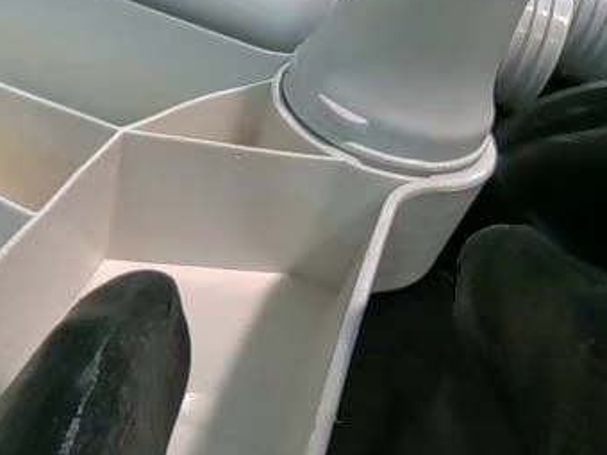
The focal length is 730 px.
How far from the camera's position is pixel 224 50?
178 mm

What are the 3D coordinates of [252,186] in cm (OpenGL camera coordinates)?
(-1.1, 0.9, -15.6)

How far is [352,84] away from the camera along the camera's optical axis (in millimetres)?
160

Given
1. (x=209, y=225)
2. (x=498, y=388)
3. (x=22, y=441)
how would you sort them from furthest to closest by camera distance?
(x=209, y=225) → (x=498, y=388) → (x=22, y=441)

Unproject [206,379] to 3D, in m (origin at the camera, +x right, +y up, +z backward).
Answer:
(-0.019, -0.030, -0.143)

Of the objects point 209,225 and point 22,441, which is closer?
point 22,441

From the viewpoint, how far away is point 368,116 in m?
0.16

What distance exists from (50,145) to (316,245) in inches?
2.49

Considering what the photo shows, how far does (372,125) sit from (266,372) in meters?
0.06

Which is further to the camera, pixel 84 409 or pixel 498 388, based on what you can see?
pixel 498 388

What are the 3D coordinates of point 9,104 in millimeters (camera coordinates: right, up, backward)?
(-66, 28, -158)

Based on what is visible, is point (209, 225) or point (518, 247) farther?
point (209, 225)

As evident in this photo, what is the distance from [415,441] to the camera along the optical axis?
0.502 ft

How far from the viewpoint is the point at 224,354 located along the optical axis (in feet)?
0.49

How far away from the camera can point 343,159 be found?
0.489 feet

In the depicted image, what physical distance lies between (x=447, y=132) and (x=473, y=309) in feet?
0.23

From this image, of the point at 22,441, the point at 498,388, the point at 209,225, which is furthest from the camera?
the point at 209,225

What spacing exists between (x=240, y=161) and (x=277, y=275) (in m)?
0.03

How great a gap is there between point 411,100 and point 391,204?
2.3cm

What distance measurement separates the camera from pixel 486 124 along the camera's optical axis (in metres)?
0.17

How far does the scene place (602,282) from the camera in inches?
3.34

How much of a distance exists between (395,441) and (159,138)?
0.08 meters

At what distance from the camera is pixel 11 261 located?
11.5 cm
